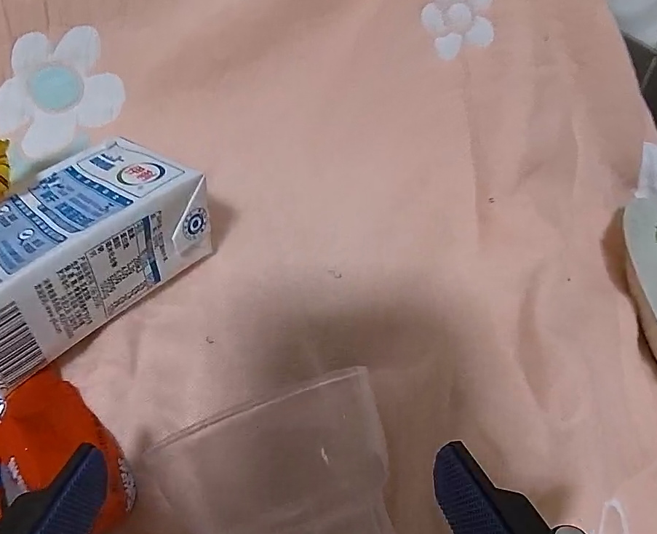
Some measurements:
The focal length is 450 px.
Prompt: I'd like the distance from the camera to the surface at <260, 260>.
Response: 7.5 in

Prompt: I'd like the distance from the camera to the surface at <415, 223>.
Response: 8.3 in

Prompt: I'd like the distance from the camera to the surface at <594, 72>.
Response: 8.2 in

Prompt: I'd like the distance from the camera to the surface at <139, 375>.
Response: 5.8 in

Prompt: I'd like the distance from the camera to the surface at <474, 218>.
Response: 8.3 in

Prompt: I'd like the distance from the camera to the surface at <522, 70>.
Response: 8.0 in

